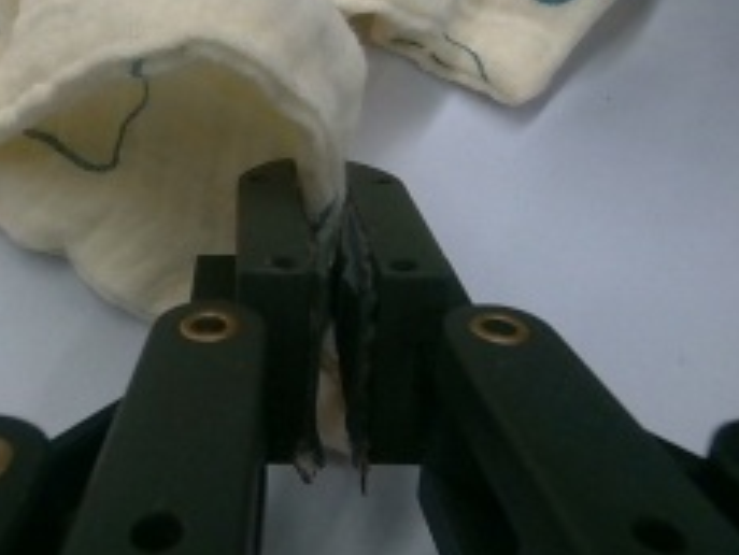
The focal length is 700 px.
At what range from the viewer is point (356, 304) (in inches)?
3.37

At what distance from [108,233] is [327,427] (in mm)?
41

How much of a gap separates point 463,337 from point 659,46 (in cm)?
10.5

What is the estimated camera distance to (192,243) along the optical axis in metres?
0.099

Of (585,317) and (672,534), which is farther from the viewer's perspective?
(585,317)

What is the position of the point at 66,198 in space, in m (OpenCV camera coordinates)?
(-0.044, -0.011, 0.096)

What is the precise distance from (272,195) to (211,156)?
14mm

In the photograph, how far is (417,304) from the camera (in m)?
0.078

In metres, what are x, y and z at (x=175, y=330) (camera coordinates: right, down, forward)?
(-0.020, 0.006, 0.071)

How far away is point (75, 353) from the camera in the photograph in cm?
10.4

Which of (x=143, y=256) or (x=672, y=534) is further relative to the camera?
(x=143, y=256)

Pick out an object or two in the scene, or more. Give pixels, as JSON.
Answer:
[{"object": "cloth", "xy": [117, 95]}]

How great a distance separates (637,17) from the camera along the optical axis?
0.499ft

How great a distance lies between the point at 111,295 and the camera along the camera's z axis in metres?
0.099

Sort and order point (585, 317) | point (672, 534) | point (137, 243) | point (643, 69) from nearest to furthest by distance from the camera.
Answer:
point (672, 534), point (137, 243), point (585, 317), point (643, 69)

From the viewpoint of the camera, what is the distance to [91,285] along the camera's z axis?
101 millimetres

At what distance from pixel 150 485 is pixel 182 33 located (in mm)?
46

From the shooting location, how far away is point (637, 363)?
4.63 inches
